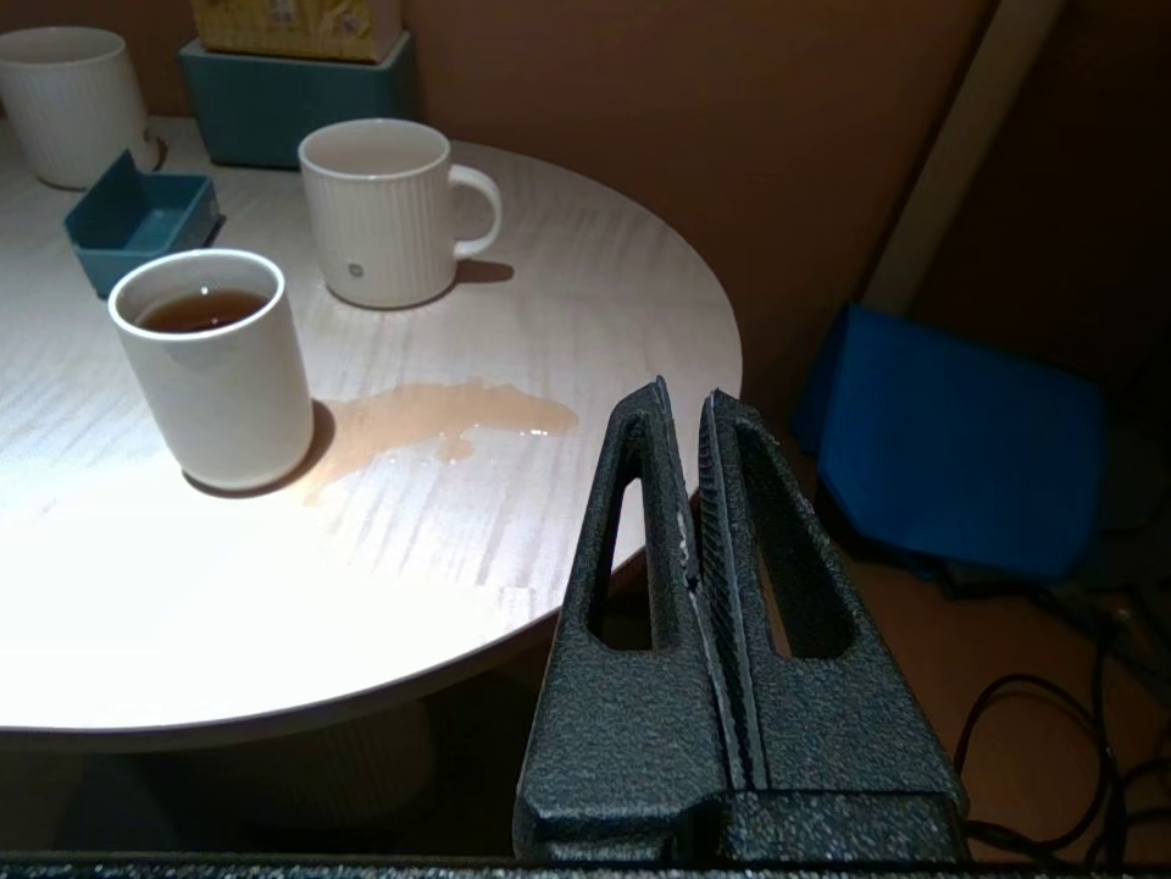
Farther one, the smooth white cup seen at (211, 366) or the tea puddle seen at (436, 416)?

the tea puddle

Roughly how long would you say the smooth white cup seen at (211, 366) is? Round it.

12 cm

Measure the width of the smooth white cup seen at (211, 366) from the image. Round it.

7 cm

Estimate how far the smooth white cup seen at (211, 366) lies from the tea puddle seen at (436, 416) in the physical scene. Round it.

13 cm

